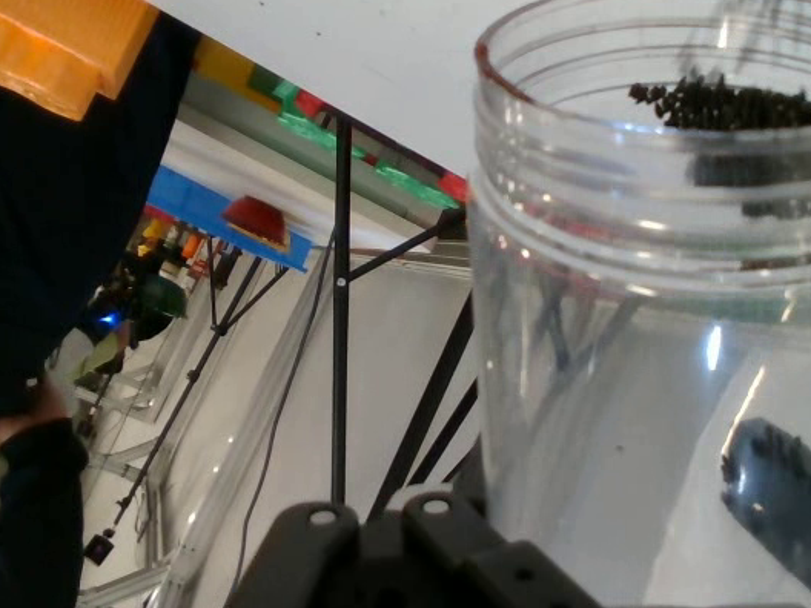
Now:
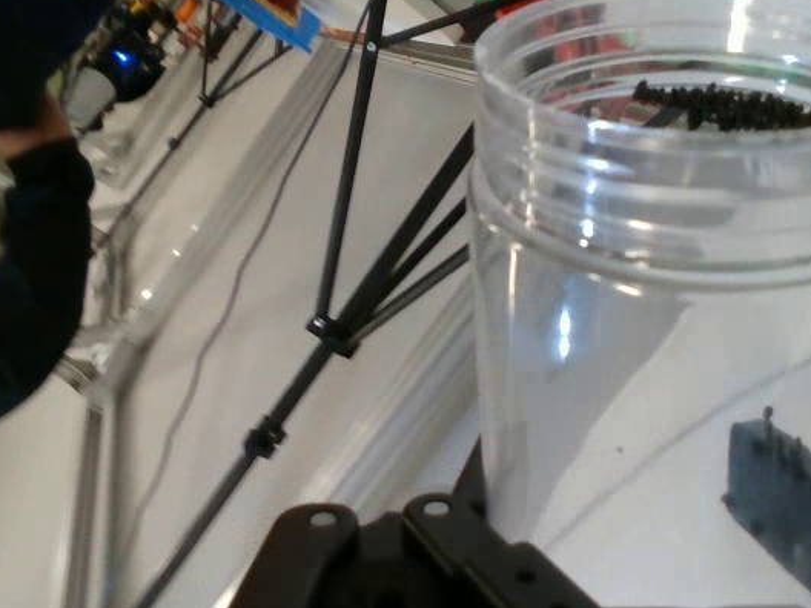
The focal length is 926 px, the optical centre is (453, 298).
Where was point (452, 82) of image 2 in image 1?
[440, 276]
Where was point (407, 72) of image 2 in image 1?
[400, 271]
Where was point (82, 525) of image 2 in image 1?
out of view
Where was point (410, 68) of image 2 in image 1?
[403, 268]
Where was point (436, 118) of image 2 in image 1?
[435, 312]
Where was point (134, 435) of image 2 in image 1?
out of view
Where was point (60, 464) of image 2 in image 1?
out of view
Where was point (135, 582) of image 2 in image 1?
out of view
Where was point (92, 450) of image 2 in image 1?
out of view
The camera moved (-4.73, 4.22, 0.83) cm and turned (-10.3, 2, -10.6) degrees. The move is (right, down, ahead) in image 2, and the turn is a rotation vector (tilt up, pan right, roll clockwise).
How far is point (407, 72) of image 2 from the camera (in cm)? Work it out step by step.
Match in image 1: (400, 271)
Lens distortion: small
With the camera's turn undone = (400, 271) rotated by (10.3, -2, 10.6) degrees = (388, 90)
Parallax in x = 388 - 407 = -19 px
Pixels from centre = 388 - 453 = -65 px
Depth = (focal length · move right - pixels from centre · move ahead) / parallax = (926 · (-4.73) - (-65) · 0.83) / (-19) = (-4379.98 - (-53.95)) / (-19) = -4326.03 / (-19) = 227.7 cm
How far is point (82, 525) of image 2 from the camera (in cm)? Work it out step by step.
Match in image 1: out of view, so can't triangulate
Depth ≈ 257.9 cm
